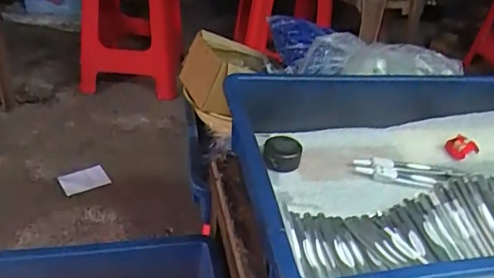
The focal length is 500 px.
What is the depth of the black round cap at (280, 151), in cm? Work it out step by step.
Opposite edges: (262, 153), (302, 153)
Physical size ≈ 3.9 cm
Apparent size = 302 − 262 = 40 px
Depth = focal length × physical size / apparent size = 500 × 3.9 / 40 = 48.8 cm
